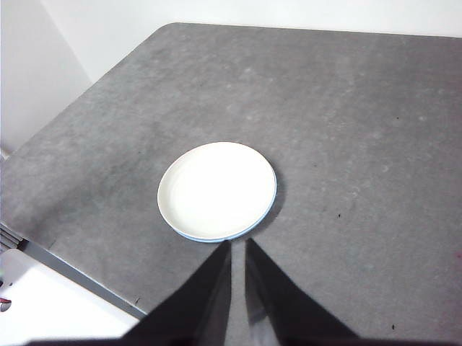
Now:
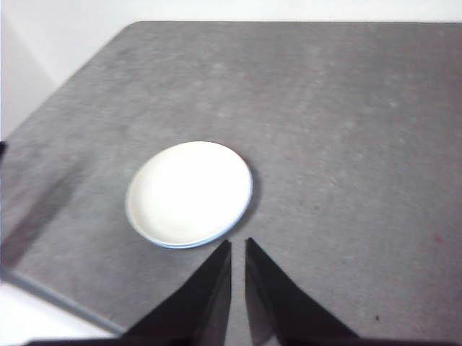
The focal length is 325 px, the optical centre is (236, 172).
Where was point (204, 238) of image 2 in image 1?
[228, 235]
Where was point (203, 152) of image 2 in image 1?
[231, 153]
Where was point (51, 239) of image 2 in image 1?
[83, 225]
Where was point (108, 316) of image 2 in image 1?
[134, 301]
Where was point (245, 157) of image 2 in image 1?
[271, 160]
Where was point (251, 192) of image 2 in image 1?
[275, 194]
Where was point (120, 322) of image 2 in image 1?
[143, 307]
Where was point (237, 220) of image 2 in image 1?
[261, 220]
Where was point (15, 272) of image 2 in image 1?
[49, 252]
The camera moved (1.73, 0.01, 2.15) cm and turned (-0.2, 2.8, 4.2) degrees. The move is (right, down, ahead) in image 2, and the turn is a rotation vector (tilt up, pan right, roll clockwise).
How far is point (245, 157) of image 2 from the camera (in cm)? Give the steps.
Match in image 1: (271, 160)
Lens distortion: small
Without the rotation = (271, 160) rotated by (0.2, -2.8, -4.2) degrees = (254, 157)
Shift in x = 254 - 245 = 9 px, too small to triangulate
Depth ≈ 58.7 cm
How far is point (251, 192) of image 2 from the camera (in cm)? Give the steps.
Match in image 1: (275, 194)
Lens distortion: small
Without the rotation = (275, 194) rotated by (0.2, -2.8, -4.2) degrees = (260, 190)
Shift in x = 260 - 251 = 9 px, too small to triangulate
Depth ≈ 53.0 cm
